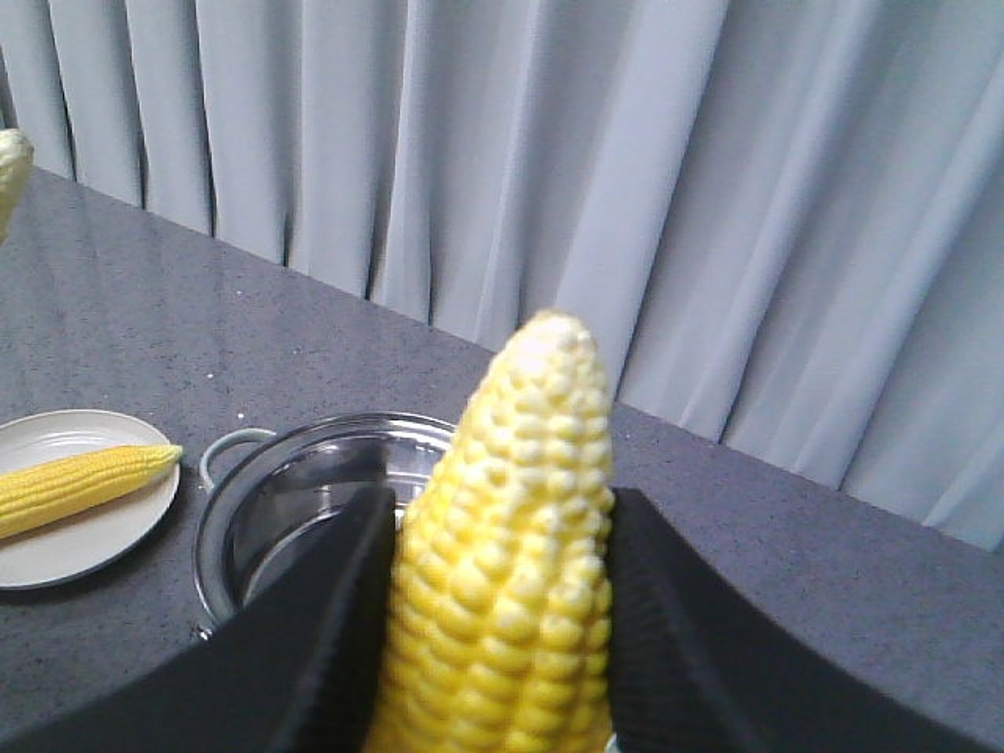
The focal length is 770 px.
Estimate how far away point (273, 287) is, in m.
0.986
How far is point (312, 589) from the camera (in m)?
0.087
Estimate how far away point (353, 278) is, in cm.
99.0
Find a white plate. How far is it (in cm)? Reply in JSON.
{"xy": [54, 552], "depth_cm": 63.5}
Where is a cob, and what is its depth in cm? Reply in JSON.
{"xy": [499, 587], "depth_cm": 10.0}
